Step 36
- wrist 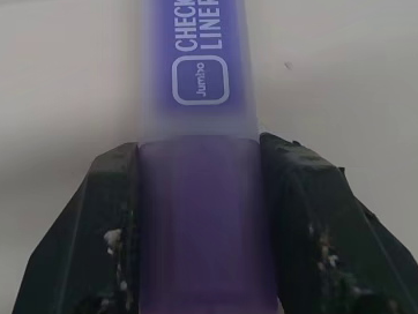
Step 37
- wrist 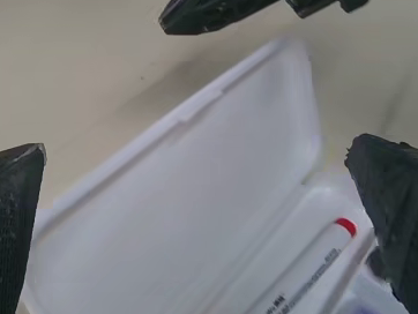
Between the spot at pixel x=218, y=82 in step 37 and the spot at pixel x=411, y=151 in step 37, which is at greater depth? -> the spot at pixel x=218, y=82 in step 37
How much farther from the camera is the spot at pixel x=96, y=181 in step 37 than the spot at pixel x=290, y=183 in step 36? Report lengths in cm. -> 10.2 centimetres
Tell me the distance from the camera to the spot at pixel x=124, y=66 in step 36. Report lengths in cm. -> 11.4 centimetres
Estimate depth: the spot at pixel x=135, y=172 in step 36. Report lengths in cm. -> 8.4 centimetres
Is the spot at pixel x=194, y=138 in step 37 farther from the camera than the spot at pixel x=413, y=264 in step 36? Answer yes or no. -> yes
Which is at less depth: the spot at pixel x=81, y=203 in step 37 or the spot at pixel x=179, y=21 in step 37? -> the spot at pixel x=81, y=203 in step 37
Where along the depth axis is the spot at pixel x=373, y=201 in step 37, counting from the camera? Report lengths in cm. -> 9.9 centimetres
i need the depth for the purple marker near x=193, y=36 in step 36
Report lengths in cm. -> 10.4 centimetres
